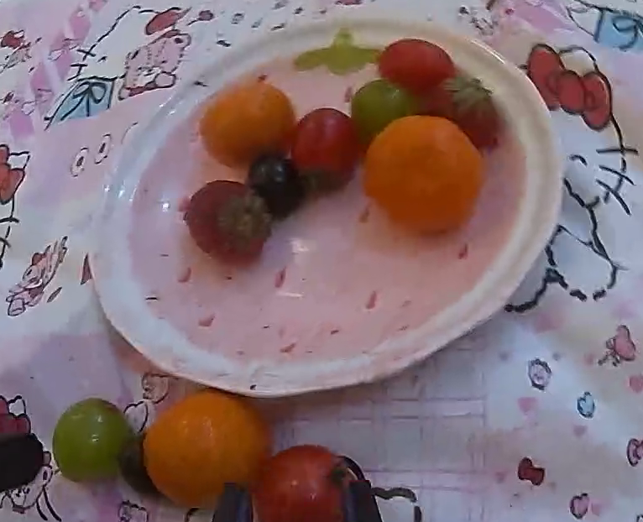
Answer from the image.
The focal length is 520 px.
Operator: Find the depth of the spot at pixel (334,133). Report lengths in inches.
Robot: About 8.3 in
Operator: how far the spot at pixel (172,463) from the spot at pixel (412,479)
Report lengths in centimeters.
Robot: About 7.6 cm
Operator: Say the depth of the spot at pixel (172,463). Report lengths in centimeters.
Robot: About 14.7 cm
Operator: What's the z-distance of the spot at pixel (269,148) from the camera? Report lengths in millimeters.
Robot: About 224 mm
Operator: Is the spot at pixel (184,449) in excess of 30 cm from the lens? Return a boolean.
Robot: False
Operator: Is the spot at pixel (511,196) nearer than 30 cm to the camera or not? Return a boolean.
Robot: True
